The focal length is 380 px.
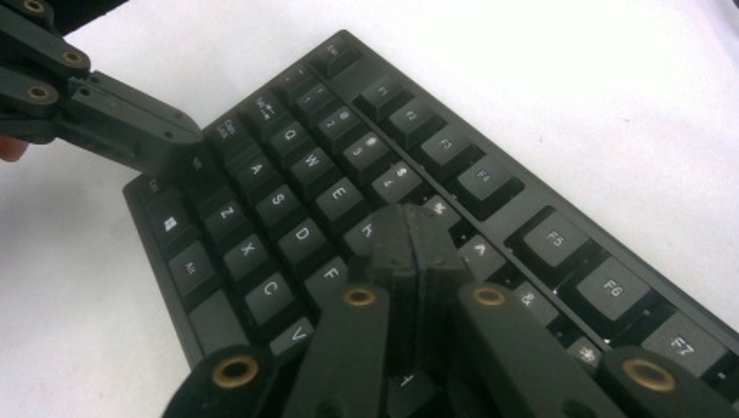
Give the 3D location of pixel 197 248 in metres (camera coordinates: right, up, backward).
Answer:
(-0.063, -0.015, -0.140)

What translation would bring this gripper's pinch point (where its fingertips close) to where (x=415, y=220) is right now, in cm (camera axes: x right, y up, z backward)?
(0.3, 0.4, 1.9)

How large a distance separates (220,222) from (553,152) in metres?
0.131

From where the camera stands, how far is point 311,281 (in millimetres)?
122

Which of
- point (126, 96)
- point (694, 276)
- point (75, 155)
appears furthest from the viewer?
point (75, 155)

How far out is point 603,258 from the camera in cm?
10.6

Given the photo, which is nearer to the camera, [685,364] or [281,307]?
[685,364]

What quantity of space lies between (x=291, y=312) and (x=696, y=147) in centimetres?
15.5

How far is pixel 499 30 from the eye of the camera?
18.5 cm

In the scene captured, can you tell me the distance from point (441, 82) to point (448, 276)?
12.8 centimetres

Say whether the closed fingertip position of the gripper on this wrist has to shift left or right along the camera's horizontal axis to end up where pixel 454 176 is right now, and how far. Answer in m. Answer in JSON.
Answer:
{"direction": "right", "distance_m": 0.020}

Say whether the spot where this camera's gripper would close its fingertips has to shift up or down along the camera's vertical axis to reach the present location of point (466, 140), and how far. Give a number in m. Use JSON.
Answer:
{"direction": "up", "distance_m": 0.030}

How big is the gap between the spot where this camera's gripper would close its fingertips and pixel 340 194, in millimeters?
31

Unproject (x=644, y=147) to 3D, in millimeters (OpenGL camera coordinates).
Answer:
(103, 23, -141)

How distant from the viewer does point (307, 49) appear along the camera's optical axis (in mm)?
209

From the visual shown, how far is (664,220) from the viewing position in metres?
0.127

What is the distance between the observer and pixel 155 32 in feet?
0.817

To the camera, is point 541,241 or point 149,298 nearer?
point 541,241

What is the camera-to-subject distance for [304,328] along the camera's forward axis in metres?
0.111

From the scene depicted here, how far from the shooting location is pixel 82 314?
16.0 cm

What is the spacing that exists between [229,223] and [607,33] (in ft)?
0.601

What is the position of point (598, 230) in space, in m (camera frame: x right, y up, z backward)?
(0.067, -0.006, -0.110)

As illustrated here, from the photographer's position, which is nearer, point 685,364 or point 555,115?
point 685,364

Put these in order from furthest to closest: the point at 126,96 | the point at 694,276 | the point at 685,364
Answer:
the point at 126,96 → the point at 694,276 → the point at 685,364

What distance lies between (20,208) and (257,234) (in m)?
0.157

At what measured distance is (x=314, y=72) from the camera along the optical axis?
6.76 inches

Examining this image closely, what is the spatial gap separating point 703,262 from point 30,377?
0.249m
